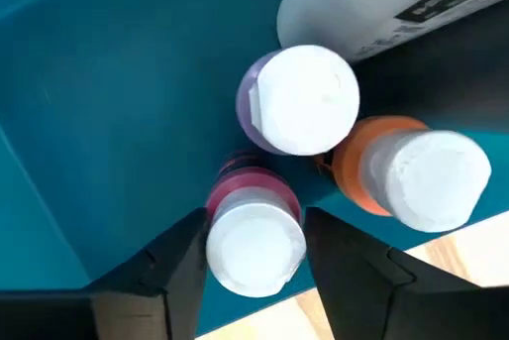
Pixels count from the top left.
Q: fingertip offset to the purple bottle at column 299, row 96 in gripper frame (cm)? Leave out the unit. Use signs: + is left and down and forward.
[-0.6, -4.5, -1.7]
In the wrist cam view, is the orange bottle at column 428, row 181 up or down from where the gripper points, and by how much (cm)? Leave out the unit. Count down as positive.
-2.5
tool tip to the pink bottle at column 250, row 186, distance please
In cm, please. Leave out the unit.
1.6
From the jaws, how far left or right is the orange bottle at column 428, row 181 (cm)? Leave out the unit. Use signs: + is left.
-3.7
What is the depth value of the orange bottle at column 428, row 181 (cm)? Leave out the unit.
7.8
